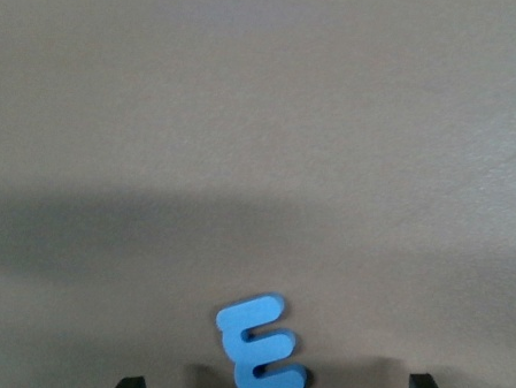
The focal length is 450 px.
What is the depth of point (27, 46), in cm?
17.6
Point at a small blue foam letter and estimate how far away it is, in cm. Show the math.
Position in the image: (251, 350)
Opposite edges: (231, 359), (295, 339)
Apparent span = sqrt((295 - 231)^2 + (359 - 339)^2) = 67 px
Physical span: about 2.5 cm
Distance from the camera = focal length * physical span / apparent span = 450 * 2.5 / 67 = 16.8 cm
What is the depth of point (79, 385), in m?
0.18
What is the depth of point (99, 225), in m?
0.17
